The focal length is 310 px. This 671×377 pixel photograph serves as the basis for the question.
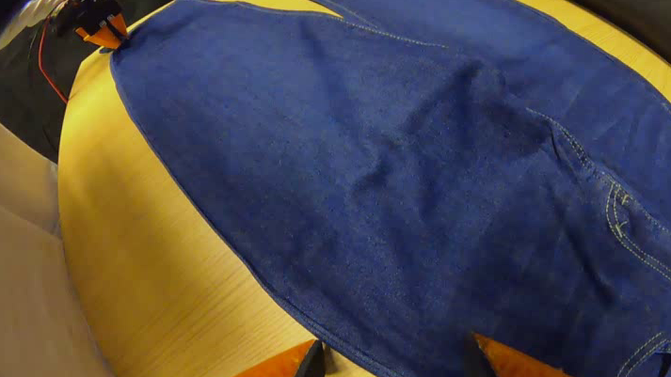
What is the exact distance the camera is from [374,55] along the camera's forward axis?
0.685 feet

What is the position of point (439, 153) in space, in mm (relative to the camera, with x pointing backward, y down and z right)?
(-169, -24, 60)

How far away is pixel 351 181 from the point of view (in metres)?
0.170

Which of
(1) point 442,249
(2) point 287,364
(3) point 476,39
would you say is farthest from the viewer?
(3) point 476,39

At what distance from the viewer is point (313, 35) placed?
233 mm

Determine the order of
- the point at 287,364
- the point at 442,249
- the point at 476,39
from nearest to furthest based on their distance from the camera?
1. the point at 287,364
2. the point at 442,249
3. the point at 476,39

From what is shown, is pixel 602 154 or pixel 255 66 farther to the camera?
pixel 255 66

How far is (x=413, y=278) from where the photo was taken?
0.487ft

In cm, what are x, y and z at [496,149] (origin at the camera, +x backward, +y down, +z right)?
(-16.3, -2.9, 9.5)

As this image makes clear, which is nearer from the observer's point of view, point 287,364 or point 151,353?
point 287,364

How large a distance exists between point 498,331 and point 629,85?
0.285 metres

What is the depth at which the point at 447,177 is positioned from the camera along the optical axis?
164 mm

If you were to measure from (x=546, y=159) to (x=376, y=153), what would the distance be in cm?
10.6

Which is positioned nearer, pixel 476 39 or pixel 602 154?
pixel 602 154

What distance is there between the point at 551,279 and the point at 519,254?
2.7cm

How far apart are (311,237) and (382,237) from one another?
4.0 centimetres

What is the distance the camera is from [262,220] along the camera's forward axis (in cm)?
17.8

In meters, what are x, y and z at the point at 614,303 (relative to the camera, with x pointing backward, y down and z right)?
(-0.109, 0.075, 0.164)

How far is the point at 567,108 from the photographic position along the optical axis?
0.546 ft

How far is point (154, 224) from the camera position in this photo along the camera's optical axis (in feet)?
0.638

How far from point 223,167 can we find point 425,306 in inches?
6.30

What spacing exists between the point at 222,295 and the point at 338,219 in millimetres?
90

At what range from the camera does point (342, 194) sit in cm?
17.1
